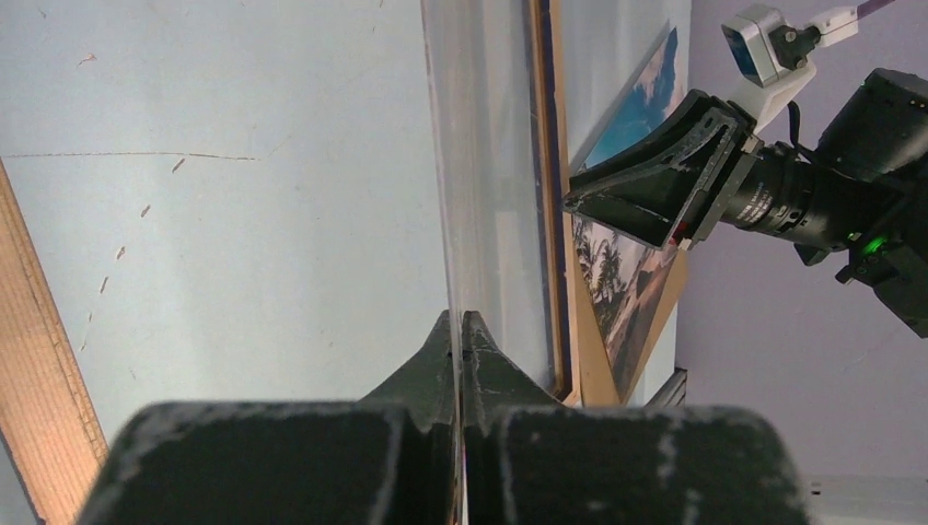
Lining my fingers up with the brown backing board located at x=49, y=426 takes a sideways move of 122 mm left.
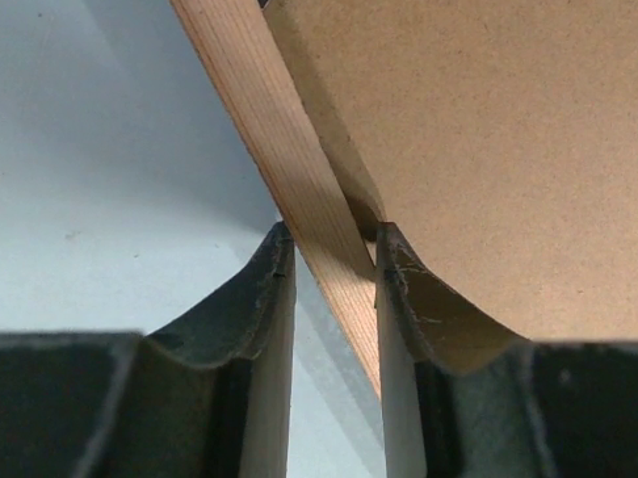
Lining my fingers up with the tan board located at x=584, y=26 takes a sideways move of 64 mm right.
